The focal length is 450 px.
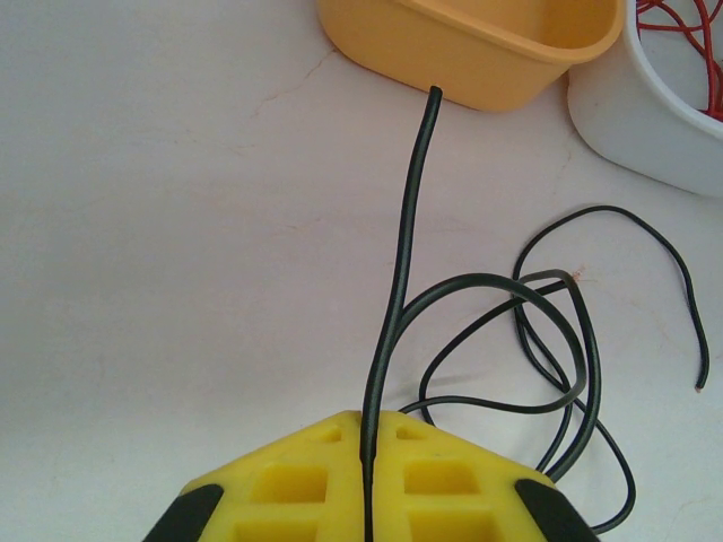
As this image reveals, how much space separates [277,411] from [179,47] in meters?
0.189

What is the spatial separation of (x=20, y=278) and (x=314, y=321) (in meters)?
0.123

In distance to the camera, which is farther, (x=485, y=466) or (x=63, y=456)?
(x=63, y=456)

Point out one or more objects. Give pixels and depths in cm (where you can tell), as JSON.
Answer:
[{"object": "black cable", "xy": [409, 237]}, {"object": "orange tub", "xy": [475, 51], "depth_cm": 21.1}]

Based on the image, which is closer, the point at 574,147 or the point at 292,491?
the point at 292,491

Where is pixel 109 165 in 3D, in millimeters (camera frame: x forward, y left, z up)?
(202, 116, 48)

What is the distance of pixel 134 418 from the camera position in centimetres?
17.8

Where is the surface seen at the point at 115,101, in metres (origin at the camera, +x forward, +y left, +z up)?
(0.211, 0.118, 0.081)

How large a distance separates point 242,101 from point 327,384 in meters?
0.149

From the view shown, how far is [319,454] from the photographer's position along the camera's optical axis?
7.3 centimetres

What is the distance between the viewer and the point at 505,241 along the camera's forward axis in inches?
9.70

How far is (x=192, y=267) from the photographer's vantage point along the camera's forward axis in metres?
0.200

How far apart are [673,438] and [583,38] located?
22.3 cm

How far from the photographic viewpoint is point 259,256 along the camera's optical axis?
20.9 centimetres

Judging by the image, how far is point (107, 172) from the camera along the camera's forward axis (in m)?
0.201

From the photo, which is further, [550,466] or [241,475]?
[550,466]

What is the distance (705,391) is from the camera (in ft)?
0.833

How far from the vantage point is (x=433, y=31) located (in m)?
0.206
